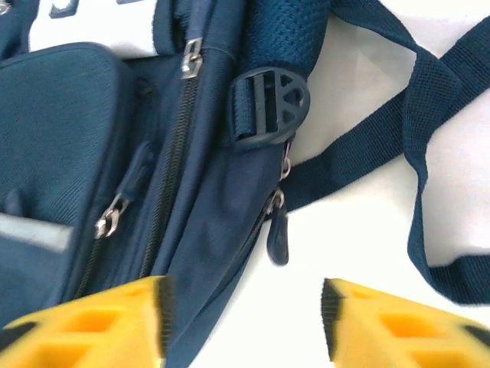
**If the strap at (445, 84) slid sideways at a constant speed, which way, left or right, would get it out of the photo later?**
left

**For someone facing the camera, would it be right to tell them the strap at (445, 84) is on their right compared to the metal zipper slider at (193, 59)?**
no

